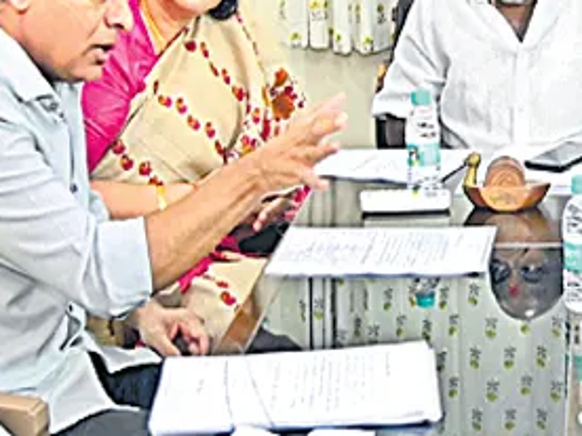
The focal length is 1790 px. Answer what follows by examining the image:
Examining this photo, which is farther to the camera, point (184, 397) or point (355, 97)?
point (355, 97)

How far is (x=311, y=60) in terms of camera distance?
4855mm

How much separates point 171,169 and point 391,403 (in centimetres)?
140

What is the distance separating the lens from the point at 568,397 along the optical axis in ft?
6.43

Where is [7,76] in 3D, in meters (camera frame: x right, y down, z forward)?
(-0.38, -0.19, 2.44)

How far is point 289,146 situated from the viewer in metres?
2.50

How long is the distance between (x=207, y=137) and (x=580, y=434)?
1.57m

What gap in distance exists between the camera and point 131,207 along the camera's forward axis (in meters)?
3.06

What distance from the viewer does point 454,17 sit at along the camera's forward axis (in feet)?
12.2

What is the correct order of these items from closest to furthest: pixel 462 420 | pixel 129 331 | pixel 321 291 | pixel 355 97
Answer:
1. pixel 462 420
2. pixel 321 291
3. pixel 129 331
4. pixel 355 97

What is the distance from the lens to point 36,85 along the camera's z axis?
2462 mm

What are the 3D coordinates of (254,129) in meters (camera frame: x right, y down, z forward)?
(-0.07, -0.17, 3.43)

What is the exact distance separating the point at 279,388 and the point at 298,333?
240 mm

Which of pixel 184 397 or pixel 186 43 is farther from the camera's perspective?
pixel 186 43

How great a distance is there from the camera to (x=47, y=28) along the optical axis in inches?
97.4

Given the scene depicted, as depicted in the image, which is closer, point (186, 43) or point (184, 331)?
point (184, 331)

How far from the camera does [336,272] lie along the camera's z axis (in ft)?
8.07

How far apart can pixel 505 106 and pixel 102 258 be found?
140 cm

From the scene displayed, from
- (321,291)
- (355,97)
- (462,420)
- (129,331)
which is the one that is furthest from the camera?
(355,97)

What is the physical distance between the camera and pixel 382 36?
477 centimetres

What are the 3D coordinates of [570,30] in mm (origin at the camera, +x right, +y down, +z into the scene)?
(575, -387, 3670)

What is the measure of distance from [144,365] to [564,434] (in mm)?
1076

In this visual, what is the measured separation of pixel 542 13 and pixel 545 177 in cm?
72
